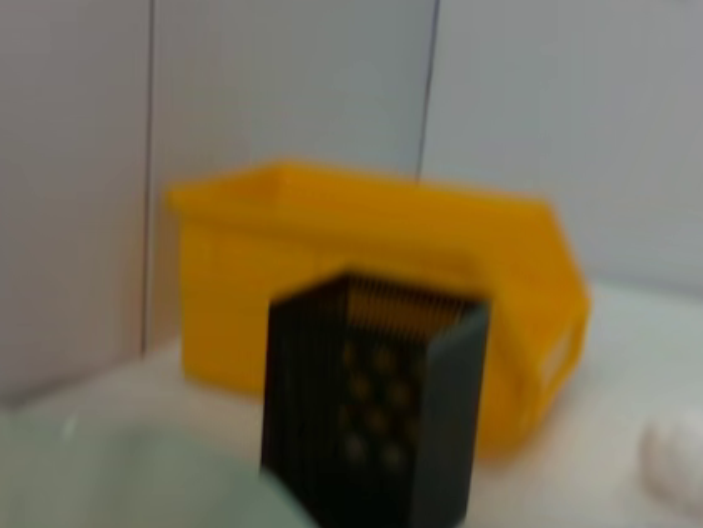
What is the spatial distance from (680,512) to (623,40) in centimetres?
47.7

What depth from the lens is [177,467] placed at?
1.267 feet

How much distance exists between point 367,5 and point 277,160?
0.547ft

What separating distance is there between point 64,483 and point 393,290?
0.552 ft

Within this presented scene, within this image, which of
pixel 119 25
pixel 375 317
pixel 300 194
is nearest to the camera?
pixel 375 317

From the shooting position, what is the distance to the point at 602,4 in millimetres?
862

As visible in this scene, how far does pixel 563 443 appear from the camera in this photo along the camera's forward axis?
0.561 meters

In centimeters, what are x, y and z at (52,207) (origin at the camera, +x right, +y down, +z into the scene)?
(-16.1, -3.1, 53.9)

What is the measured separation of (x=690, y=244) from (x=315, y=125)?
1.099ft

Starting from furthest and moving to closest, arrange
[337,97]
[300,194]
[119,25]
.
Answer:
[337,97] > [300,194] > [119,25]

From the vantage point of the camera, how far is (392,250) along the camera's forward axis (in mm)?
515

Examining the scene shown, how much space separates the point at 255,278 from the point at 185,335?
0.065 metres

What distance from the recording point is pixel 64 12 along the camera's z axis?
0.521m

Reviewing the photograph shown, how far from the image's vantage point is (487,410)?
516mm

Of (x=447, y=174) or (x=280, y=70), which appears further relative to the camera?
(x=447, y=174)

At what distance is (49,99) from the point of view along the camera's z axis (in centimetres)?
52.2

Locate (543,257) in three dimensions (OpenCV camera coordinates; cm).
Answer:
(11.5, -0.4, 61.8)

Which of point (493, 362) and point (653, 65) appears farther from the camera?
point (653, 65)

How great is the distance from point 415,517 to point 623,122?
1.823ft

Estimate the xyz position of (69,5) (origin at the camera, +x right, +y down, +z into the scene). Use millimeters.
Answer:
(-147, -135, 524)

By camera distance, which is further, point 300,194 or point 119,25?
point 300,194

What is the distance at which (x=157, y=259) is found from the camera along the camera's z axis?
2.046 feet

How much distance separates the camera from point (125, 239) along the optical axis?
0.597 meters
